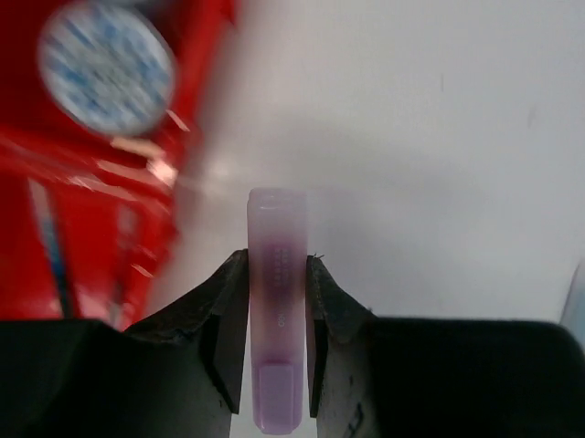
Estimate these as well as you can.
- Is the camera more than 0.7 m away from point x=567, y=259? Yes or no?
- No.
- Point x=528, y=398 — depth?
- It's 3.0 cm away.
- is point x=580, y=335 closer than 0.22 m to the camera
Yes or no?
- No.
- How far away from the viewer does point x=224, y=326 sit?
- 9.0 cm.
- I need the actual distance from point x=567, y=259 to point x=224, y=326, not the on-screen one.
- Straight line: 35.0 cm.
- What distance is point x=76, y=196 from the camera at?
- Estimated at 25.6 cm.
